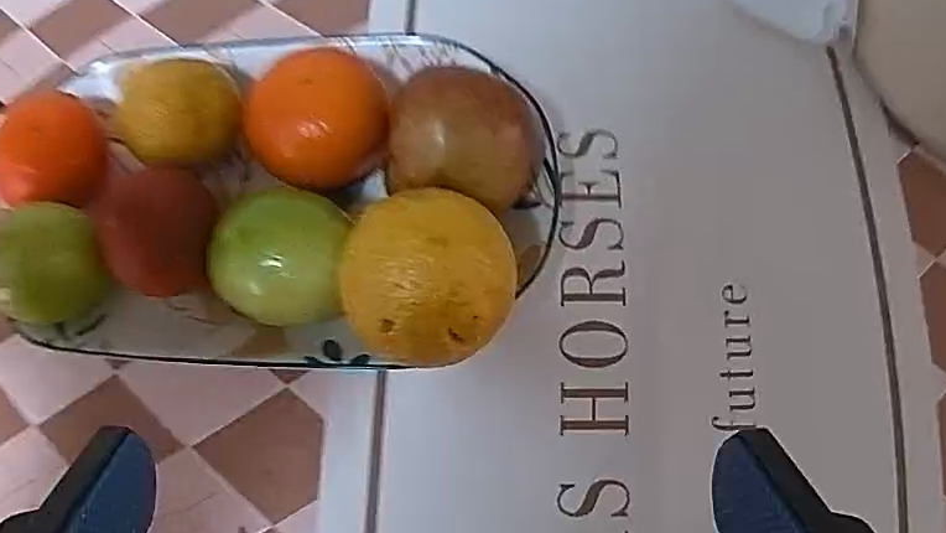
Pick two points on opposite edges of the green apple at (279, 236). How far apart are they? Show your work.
Physical size ≈ 5.3 cm
Edge pixels: (267, 323), (287, 187)
Apparent size = √((287 − 267)² + (323 − 187)²) = 137 px
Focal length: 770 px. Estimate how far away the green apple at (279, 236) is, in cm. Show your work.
Depth = focal length × physical size / apparent size = 770 × 5.3 / 137 = 29.8 cm
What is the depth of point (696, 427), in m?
0.294
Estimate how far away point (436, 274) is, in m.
0.251
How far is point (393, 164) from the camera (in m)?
0.297
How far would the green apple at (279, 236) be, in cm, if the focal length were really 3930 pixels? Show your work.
Depth = focal length × physical size / apparent size = 3930 × 5.3 / 137 = 152.0 cm
